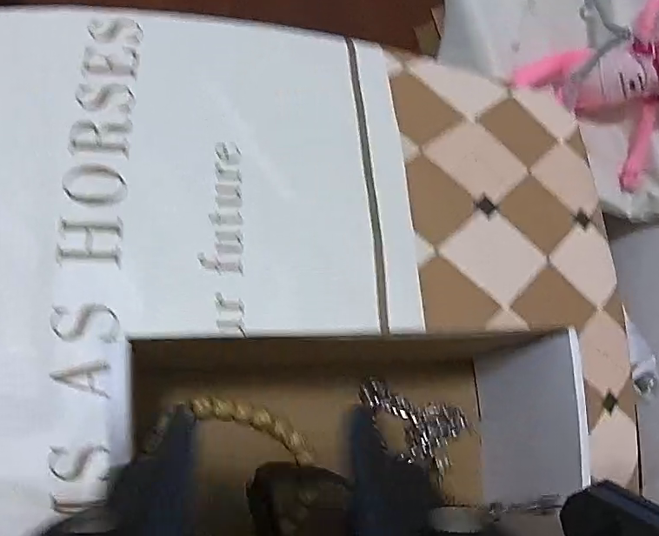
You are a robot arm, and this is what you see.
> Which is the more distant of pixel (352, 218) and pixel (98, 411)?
pixel (352, 218)
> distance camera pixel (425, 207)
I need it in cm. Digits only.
28.8
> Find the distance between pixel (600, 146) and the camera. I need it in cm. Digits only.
76.9
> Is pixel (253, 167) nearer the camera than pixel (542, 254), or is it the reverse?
pixel (253, 167)
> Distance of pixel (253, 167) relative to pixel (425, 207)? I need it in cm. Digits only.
9.6
